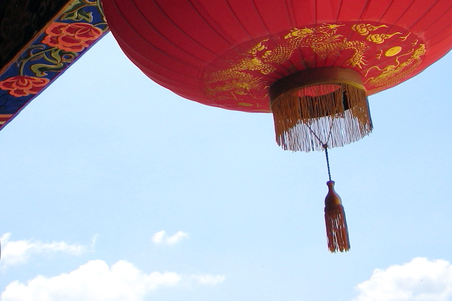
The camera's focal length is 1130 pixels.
distance camera to the wooden ring at lantern base near (320, 108) - 9.9 feet.
depth reading for the spot at (289, 114) - 9.8 feet.
the spot at (393, 16) depth from viewpoint - 9.3 feet.
depth at the spot at (279, 3) - 9.0 feet.
the spot at (362, 29) depth from viewpoint - 9.3 feet.
